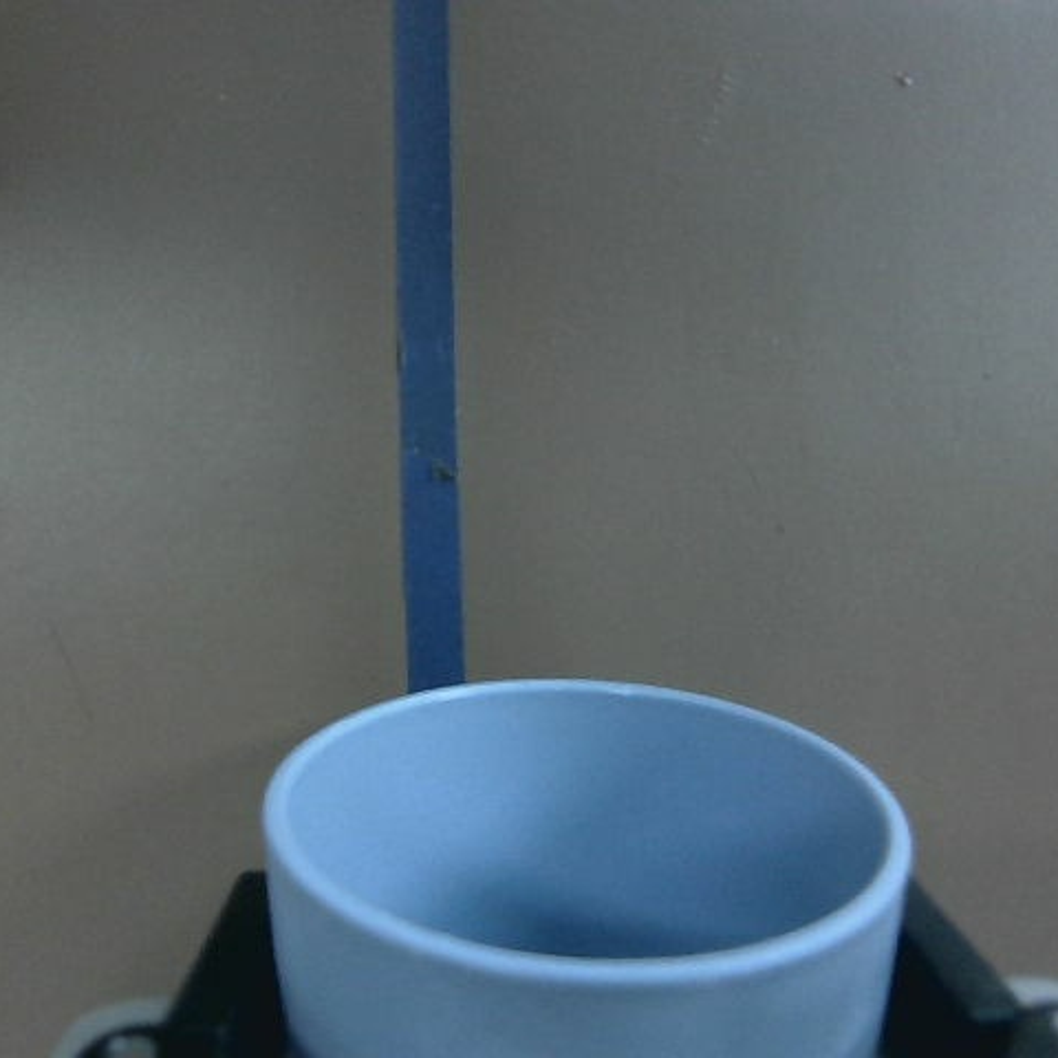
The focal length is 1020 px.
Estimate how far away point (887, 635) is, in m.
0.190
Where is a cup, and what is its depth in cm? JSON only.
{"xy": [525, 869], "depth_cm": 16.4}
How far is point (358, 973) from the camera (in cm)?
11.4
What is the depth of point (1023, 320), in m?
0.196
